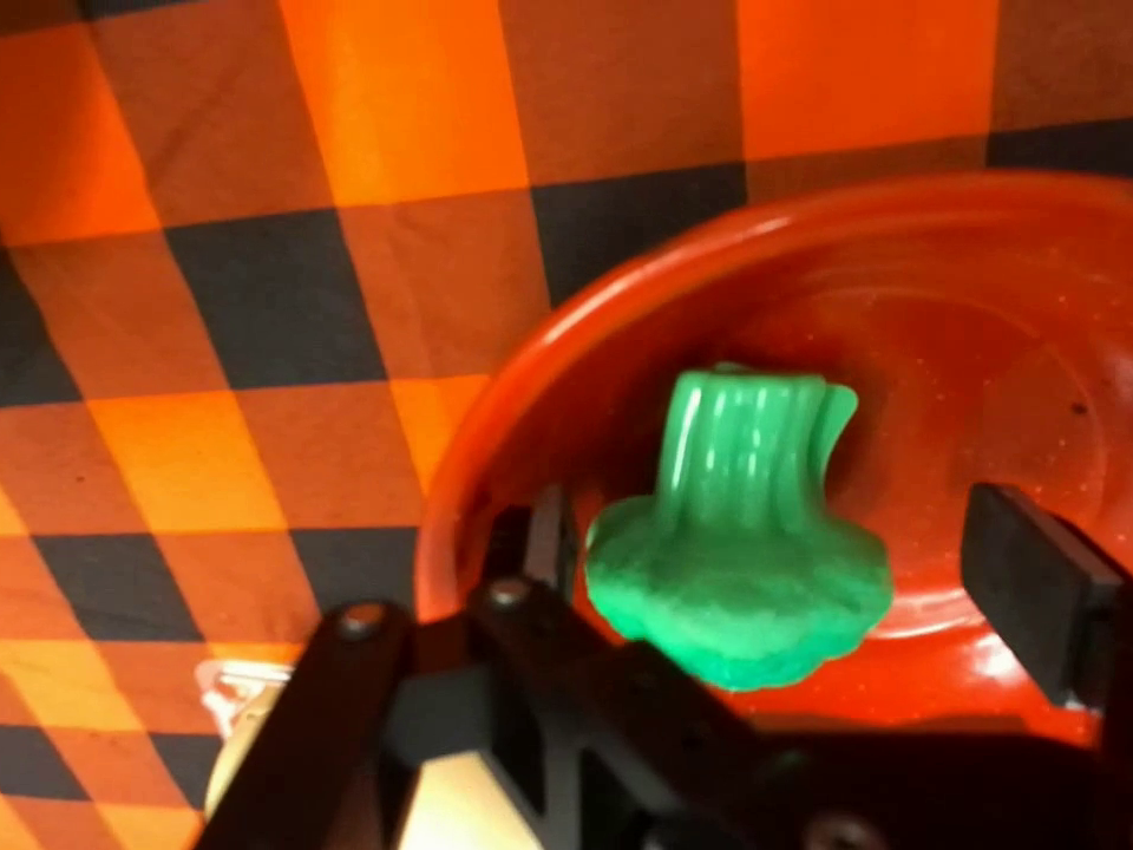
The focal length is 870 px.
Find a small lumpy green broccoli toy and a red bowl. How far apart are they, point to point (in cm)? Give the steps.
Small lumpy green broccoli toy: pixel (733, 576), depth ≈ 14.3 cm
Red bowl: pixel (1085, 334), depth ≈ 15.1 cm
Offset across the image ≈ 7.5 cm
Depth offset = 15.1 - 14.3 = 0.8 cm
Straight-line distance = sqrt(offset across the image^2 + depth offset^2) = sqrt(7.5^2 + 0.8^2) = 7.5 cm
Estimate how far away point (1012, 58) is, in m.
0.139
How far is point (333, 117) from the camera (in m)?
0.163
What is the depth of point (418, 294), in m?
0.180
